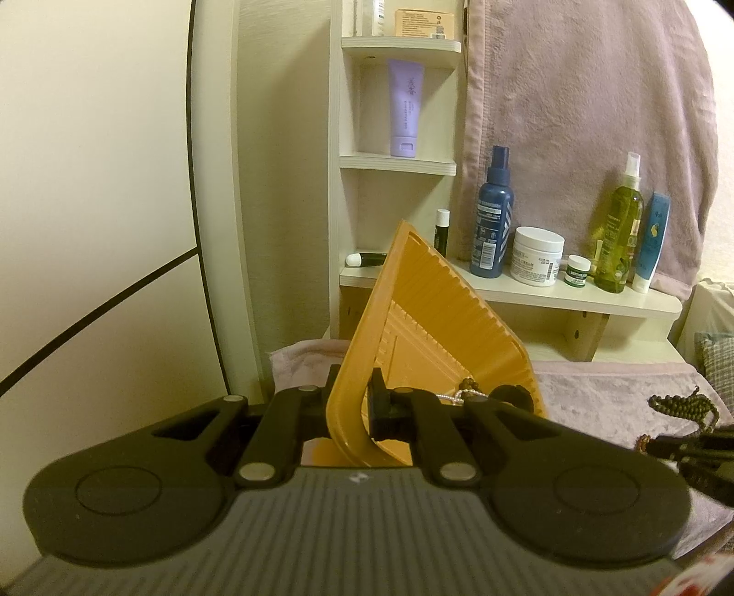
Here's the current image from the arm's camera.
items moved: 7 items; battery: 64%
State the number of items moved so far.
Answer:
7 items
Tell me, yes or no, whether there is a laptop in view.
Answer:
No, there is no laptop in view.
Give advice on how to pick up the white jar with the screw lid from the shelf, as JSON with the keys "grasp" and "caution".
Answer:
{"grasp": "close the jaws around the sides of the jar's body and lift straight up", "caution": "don't lift by the lid, and avoid knocking the bottles and small jar beside it"}
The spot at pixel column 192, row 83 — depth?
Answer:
around 34.2 centimeters
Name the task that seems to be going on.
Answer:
Holding up and tilting a yellow-orange container
